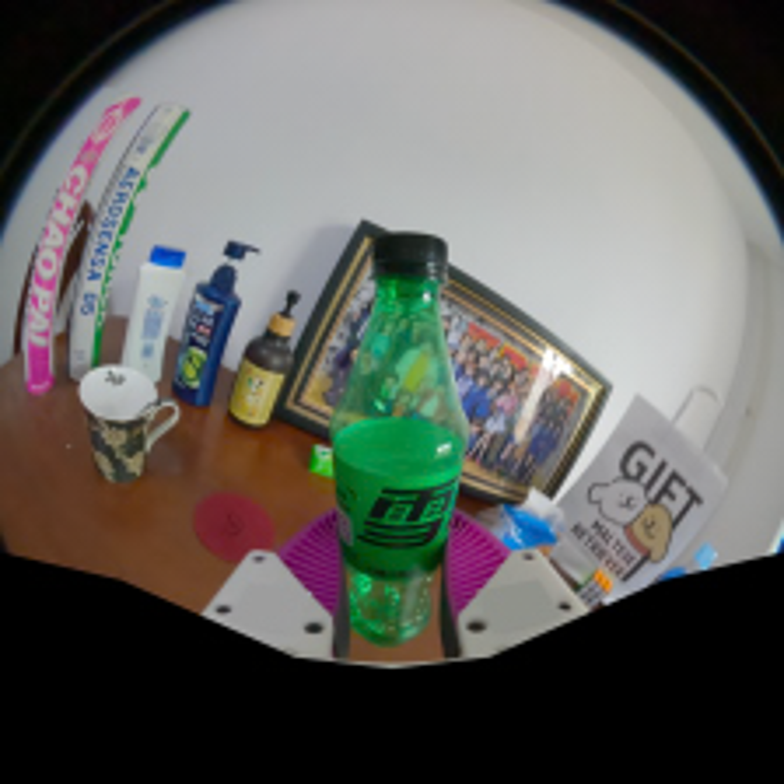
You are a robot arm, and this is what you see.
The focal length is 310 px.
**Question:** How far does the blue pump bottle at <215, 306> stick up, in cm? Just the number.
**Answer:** 19

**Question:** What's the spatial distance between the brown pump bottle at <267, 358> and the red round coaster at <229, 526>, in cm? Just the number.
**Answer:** 22

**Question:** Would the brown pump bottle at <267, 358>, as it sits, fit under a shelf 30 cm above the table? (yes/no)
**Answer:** Yes.

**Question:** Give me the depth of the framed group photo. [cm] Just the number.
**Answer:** 56

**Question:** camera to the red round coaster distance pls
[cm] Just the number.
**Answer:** 26

